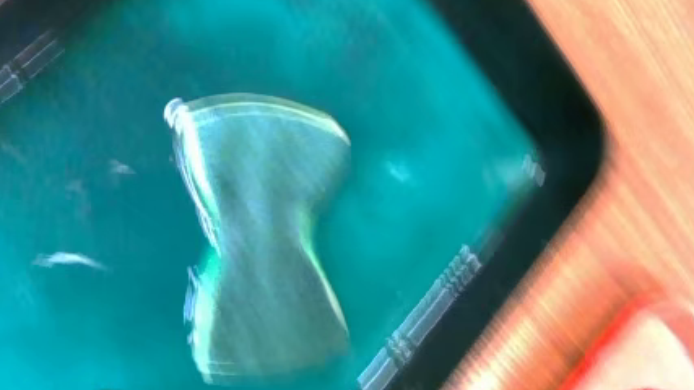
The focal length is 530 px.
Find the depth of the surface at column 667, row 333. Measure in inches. approximately 11.3 inches
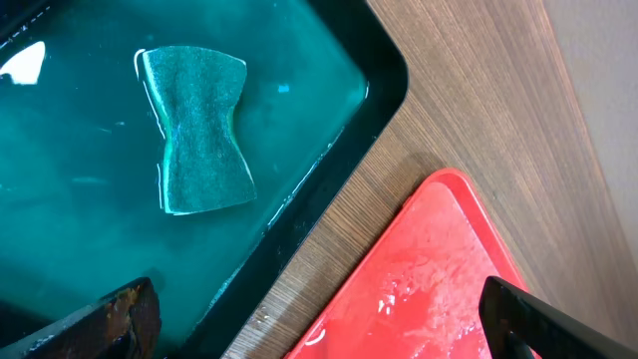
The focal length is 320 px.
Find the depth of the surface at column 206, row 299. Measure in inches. approximately 8.5 inches
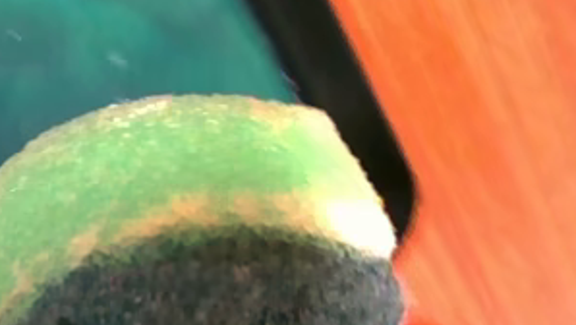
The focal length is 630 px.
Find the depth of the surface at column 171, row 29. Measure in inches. approximately 8.8 inches
